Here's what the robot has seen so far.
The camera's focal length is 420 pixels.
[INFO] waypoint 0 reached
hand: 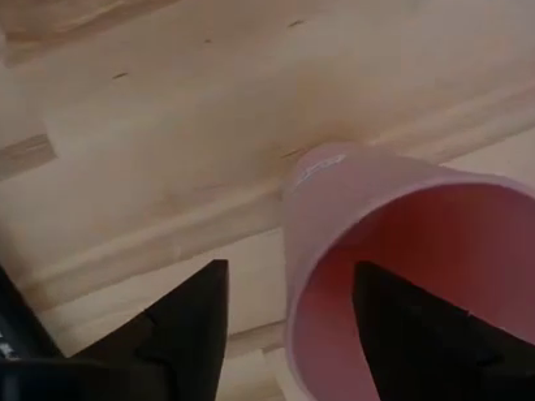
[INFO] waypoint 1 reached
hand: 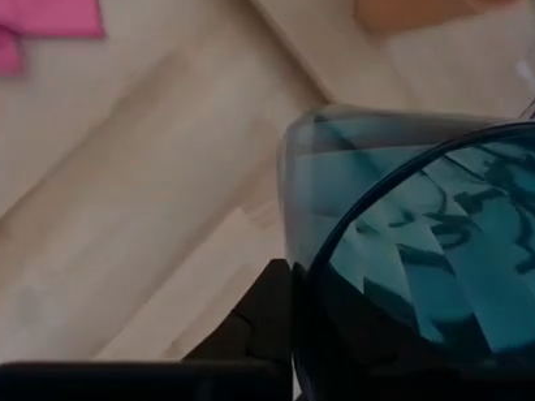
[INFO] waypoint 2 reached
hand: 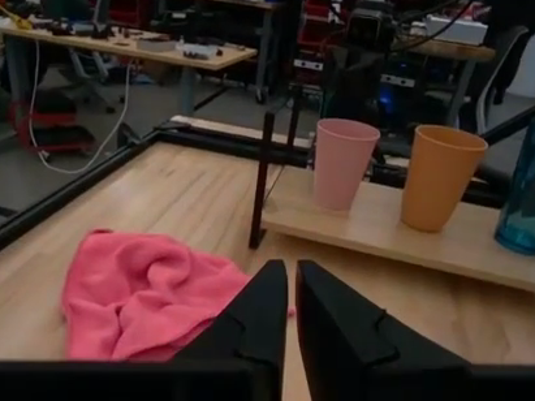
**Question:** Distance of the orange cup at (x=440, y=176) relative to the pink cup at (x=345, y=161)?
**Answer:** 11.5 cm

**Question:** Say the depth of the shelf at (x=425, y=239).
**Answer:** 54.1 cm

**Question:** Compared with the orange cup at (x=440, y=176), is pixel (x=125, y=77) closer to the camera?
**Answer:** No

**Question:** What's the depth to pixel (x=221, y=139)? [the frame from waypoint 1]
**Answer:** 39.4 cm

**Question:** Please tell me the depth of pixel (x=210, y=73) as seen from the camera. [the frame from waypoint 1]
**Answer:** 38.4 cm

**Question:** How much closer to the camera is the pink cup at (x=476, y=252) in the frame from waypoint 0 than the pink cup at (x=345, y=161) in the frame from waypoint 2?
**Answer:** 39.4 cm

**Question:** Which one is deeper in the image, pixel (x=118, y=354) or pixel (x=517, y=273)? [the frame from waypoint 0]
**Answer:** Pixel (x=517, y=273)

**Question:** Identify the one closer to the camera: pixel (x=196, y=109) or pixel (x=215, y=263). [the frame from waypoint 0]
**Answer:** Pixel (x=215, y=263)

